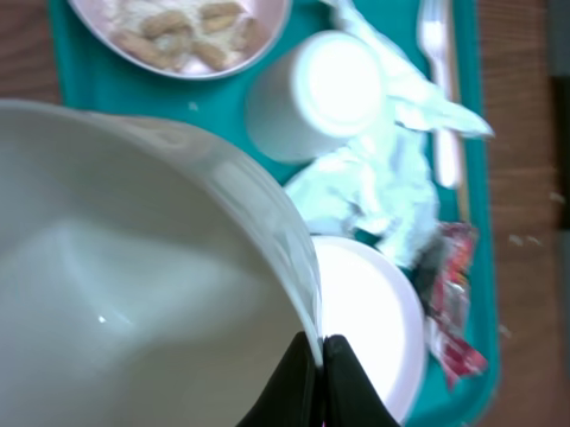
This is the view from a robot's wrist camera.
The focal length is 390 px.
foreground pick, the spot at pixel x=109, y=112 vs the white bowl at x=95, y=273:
the white bowl at x=95, y=273
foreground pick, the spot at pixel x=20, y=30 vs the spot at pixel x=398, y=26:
the spot at pixel x=20, y=30
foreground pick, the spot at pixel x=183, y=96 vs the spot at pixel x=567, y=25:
the spot at pixel x=183, y=96
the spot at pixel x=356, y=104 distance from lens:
20.5 centimeters
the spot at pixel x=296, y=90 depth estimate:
20.3 centimeters
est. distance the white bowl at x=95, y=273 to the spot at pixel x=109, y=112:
14.1 centimeters
